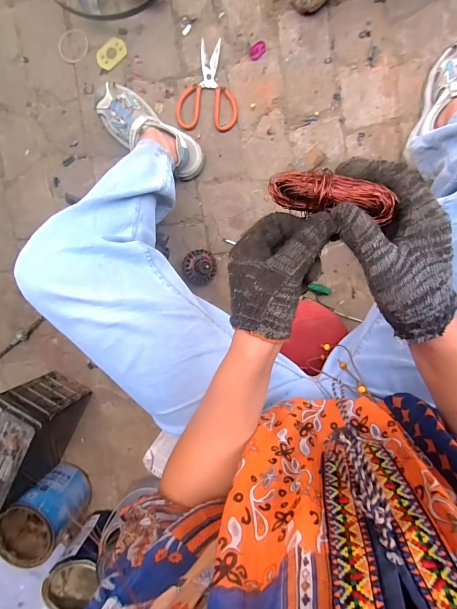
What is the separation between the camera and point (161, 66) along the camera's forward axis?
2.361ft

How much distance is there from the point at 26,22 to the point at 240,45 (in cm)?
49.1

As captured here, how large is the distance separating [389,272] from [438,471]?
0.185 metres

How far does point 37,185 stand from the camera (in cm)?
77.1

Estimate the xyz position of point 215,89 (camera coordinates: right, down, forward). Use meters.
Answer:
(-0.030, -0.486, 0.718)

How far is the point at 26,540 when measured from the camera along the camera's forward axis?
2.533 feet

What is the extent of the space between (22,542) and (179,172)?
0.951 meters

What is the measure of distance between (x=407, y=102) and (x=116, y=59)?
0.652m

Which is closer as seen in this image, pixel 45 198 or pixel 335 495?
pixel 335 495

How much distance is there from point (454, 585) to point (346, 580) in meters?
0.059

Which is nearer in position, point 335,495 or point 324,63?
point 335,495

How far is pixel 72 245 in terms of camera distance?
0.385 meters

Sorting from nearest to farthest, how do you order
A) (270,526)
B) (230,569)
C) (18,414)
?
(230,569) → (270,526) → (18,414)

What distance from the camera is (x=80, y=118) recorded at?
74.9 cm

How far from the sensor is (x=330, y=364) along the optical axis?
1.625 feet

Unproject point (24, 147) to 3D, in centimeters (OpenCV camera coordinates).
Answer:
(-48.9, -37.8, 76.3)

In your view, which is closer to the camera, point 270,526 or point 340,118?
point 270,526

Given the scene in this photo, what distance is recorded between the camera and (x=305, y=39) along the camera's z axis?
69.9cm

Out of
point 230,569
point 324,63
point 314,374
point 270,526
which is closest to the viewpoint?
point 230,569

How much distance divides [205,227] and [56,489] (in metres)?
0.725

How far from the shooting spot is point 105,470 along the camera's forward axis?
0.866 metres

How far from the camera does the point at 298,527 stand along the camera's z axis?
224 mm

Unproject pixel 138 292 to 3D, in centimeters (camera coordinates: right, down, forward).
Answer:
(-11.6, -1.6, 41.1)
